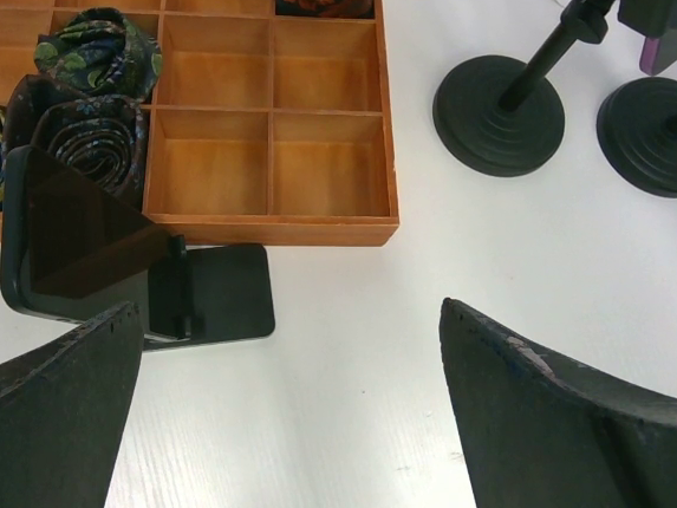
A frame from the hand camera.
Lateral offset direction of the phone stand located at (x=662, y=125) relative to the TCP: left or right?
The phone stand located at (x=662, y=125)? right.
how far in front of the tool tip is the phone stand located at (x=662, y=125), along the approach
In cm, please.
27.3 centimetres more.
